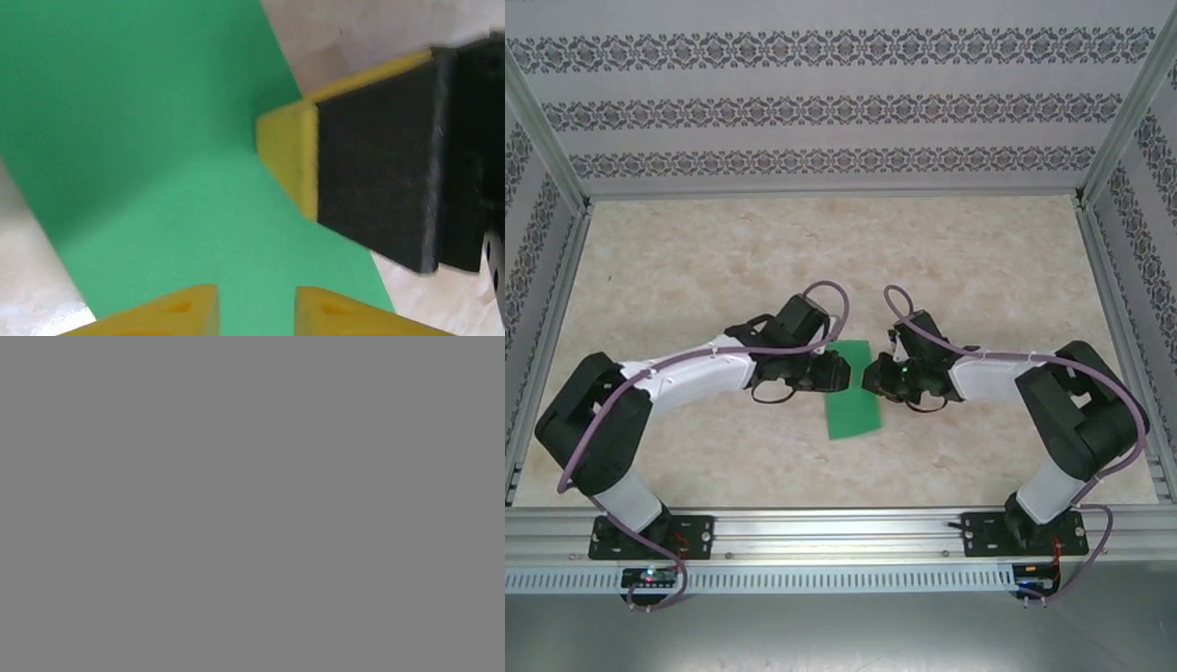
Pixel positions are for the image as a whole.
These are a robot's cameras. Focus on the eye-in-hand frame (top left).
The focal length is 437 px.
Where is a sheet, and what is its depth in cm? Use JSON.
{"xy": [108, 78], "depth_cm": 13.3}
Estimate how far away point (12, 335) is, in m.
0.13
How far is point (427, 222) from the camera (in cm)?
10.8
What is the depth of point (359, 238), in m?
0.12
